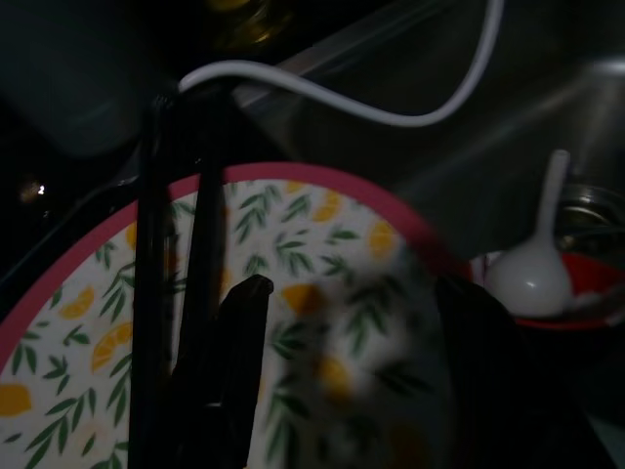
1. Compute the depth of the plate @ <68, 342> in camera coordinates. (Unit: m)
0.184 metres or so.
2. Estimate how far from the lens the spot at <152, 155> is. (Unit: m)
The spot at <152, 155> sits about 0.242 metres away.
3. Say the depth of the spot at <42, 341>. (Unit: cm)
Estimated at 18.4 centimetres.
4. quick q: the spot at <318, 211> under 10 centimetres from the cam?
Nope
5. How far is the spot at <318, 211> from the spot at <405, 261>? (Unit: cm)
The distance is about 5.1 centimetres.
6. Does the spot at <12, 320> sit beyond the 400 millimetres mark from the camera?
Nope
